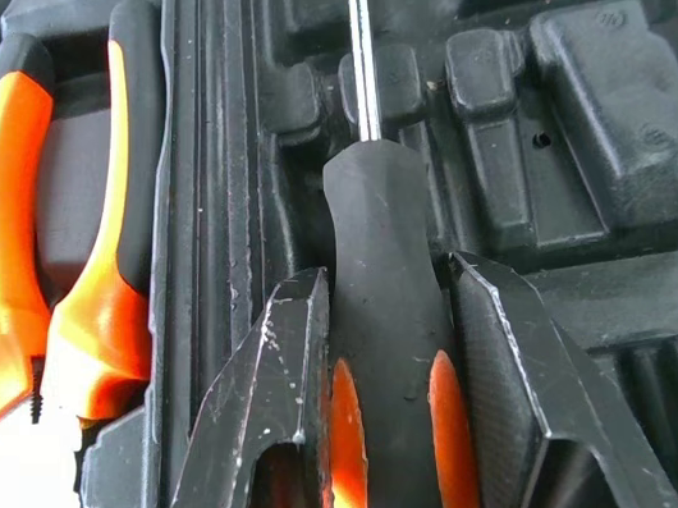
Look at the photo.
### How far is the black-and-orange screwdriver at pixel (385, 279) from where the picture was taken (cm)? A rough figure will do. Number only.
9

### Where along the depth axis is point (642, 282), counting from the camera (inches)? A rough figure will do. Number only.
4

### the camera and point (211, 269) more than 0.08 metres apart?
yes

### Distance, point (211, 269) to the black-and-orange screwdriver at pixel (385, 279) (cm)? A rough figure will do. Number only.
4

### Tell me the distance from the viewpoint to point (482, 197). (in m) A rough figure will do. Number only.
0.11

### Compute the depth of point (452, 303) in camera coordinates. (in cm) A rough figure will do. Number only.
9

